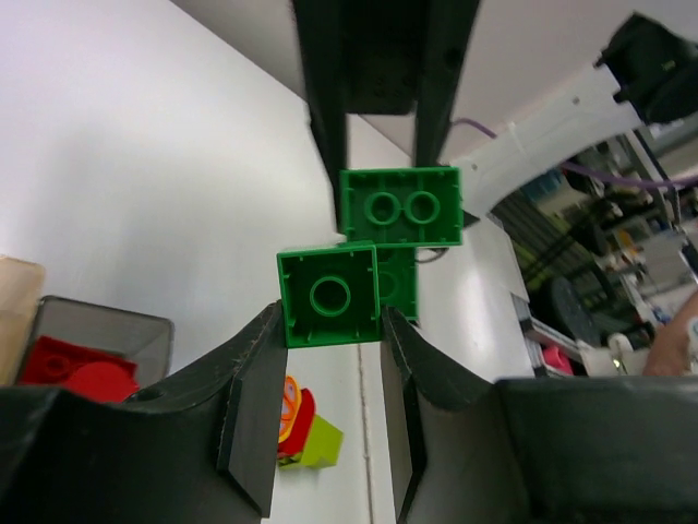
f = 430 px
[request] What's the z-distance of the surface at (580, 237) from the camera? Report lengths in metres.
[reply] 3.042 metres
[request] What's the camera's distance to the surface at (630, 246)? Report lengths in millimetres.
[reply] 3441 millimetres
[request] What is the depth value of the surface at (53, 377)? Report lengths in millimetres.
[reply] 265 millimetres
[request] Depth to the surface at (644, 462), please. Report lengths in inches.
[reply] 1.2 inches
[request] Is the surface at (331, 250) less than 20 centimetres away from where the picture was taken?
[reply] yes
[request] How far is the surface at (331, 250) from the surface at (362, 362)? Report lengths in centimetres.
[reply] 39.3 centimetres
